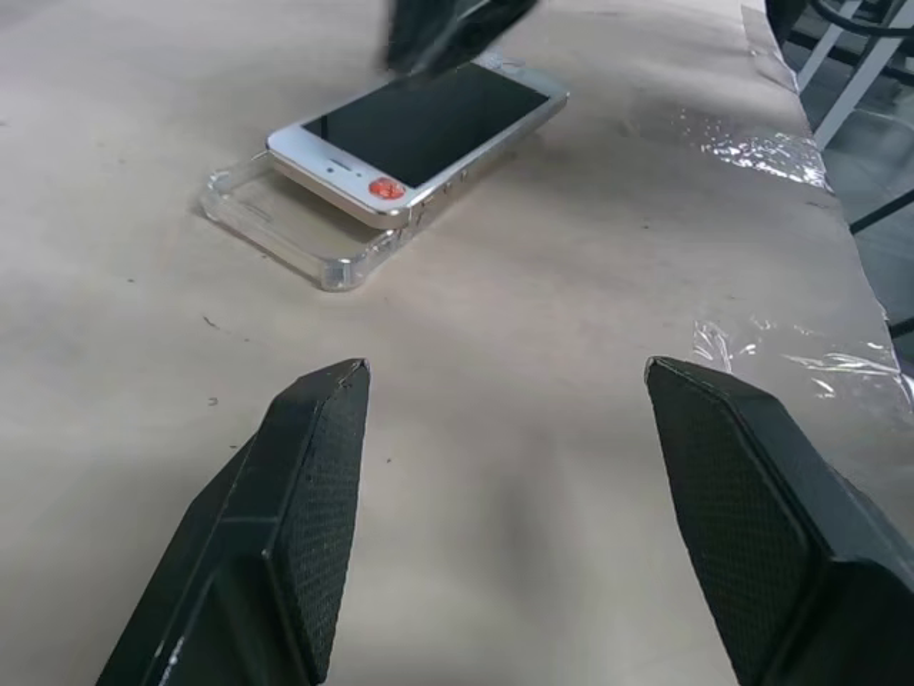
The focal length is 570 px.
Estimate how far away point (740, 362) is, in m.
0.16
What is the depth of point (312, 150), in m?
0.18
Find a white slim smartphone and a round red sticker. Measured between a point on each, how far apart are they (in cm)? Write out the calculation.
White slim smartphone: pixel (397, 150), depth ≈ 18.8 cm
Round red sticker: pixel (386, 189), depth ≈ 17.3 cm
Difference in the image plane ≈ 1.7 cm
Depth difference = 18.8 - 17.3 = 1.5 cm
Total distance = sqrt(difference in the image plane^2 + depth difference^2) = sqrt(1.7^2 + 1.5^2) = 2.3 cm
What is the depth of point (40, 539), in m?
0.10
